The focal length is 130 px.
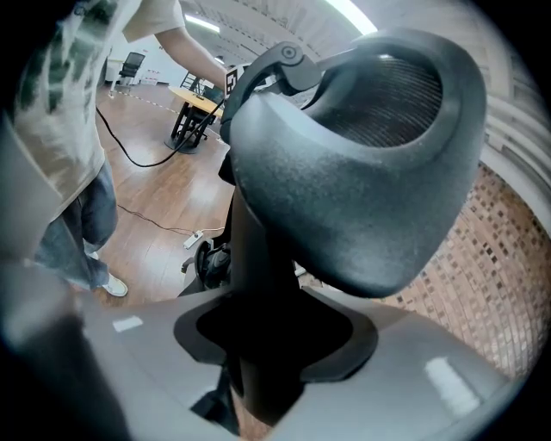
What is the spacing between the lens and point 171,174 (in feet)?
3.930

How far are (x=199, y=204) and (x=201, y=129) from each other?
1360mm

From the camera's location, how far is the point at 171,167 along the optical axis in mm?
1244

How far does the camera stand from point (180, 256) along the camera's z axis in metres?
0.864

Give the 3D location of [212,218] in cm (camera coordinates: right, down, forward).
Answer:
(-70.1, -2.9, 130.9)

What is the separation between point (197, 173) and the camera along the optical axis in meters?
1.528

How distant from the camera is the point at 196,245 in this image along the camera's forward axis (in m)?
1.017

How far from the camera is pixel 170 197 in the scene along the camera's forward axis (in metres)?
1.061

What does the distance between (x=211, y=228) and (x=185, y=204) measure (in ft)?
1.204

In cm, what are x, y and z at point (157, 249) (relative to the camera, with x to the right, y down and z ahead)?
(-89.6, 21.3, 75.9)

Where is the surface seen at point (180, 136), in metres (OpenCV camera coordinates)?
(-1.328, -1.158, 1.343)

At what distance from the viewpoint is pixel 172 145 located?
140.4 cm

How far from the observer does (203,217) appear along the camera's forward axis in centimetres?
122.7

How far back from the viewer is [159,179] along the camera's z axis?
1.050 metres
